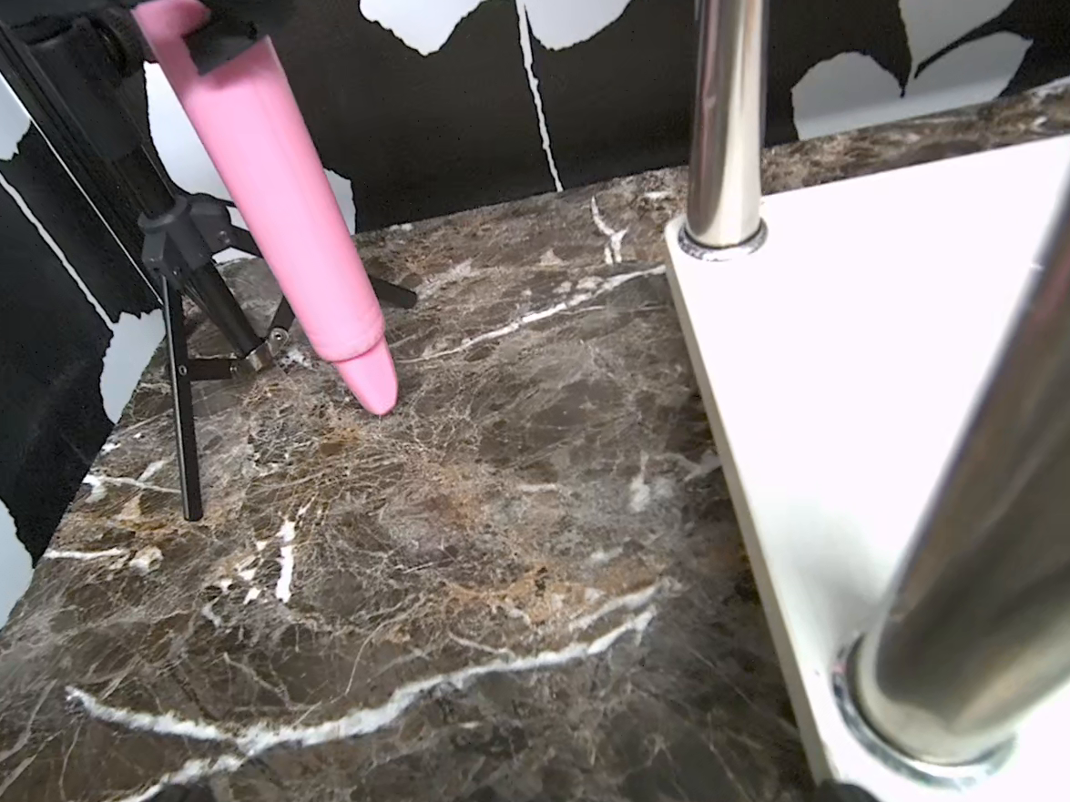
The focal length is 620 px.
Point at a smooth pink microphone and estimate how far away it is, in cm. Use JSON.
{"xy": [242, 108], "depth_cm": 18.9}
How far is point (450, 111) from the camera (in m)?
0.403
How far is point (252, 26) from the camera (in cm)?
17.3
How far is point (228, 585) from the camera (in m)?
0.257
